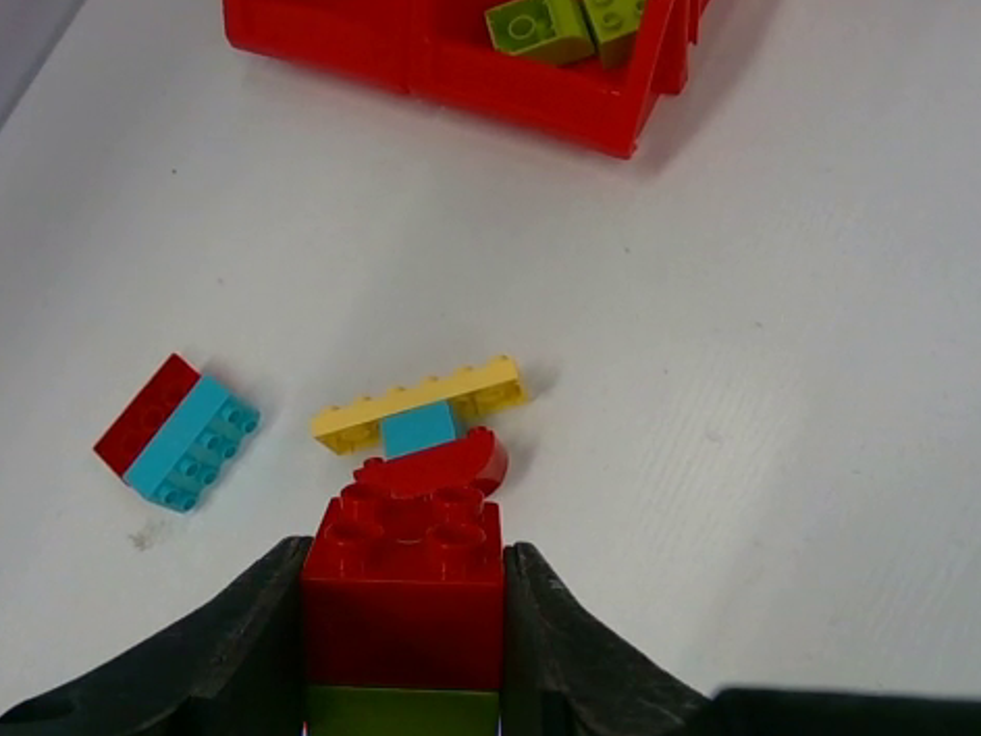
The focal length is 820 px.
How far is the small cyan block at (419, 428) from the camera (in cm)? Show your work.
Actual size ≈ 3.4 cm
Endpoints: (381, 440), (457, 418)
Apparent size = √((457 − 381)² + (440 − 418)²) = 79 px
Distance from the camera = focal length × actual size ÷ apparent size = 820 × 3.4 ÷ 79 = 35.3 cm
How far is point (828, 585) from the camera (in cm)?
31.5
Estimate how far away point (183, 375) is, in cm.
40.0
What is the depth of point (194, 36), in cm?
49.1
